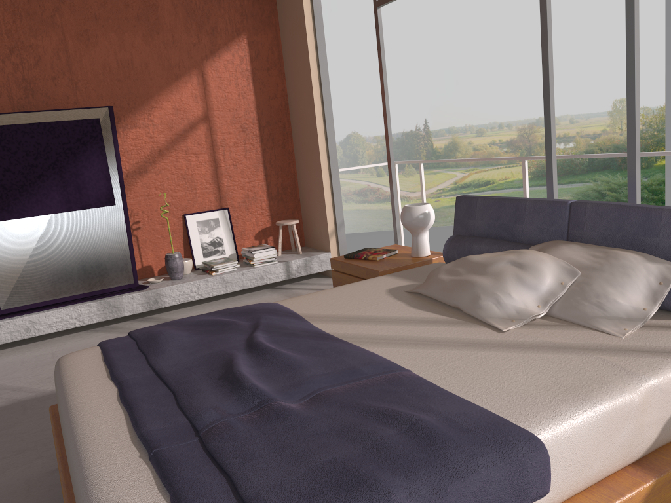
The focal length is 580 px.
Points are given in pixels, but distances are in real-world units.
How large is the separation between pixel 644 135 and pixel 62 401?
22.4 metres

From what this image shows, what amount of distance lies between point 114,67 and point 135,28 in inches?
16.1

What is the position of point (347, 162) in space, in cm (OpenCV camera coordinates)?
(47, -345, 2261)

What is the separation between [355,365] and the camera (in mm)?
2044

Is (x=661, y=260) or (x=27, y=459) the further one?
(x=27, y=459)

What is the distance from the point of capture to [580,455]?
1.61 meters

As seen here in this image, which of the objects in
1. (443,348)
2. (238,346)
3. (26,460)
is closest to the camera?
(443,348)

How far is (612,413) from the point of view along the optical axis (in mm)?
1655

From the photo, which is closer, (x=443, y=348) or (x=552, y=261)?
(x=443, y=348)

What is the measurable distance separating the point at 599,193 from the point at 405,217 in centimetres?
1983

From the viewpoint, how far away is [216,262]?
5479mm

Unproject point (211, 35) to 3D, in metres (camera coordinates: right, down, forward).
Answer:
(-1.19, -2.09, 5.60)

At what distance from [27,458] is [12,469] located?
97 mm

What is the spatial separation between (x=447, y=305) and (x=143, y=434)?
1493mm

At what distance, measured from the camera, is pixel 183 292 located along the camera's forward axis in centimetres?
517

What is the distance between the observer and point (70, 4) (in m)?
4.99

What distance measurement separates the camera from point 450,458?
4.62 ft

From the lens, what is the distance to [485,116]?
21358 millimetres

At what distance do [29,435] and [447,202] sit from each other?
20228 millimetres

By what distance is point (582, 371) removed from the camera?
185 centimetres

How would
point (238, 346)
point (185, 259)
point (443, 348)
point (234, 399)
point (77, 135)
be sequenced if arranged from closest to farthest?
point (234, 399) → point (443, 348) → point (238, 346) → point (77, 135) → point (185, 259)

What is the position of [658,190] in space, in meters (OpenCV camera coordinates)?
(11.56, -2.17, 20.81)

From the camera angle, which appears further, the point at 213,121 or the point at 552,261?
the point at 213,121
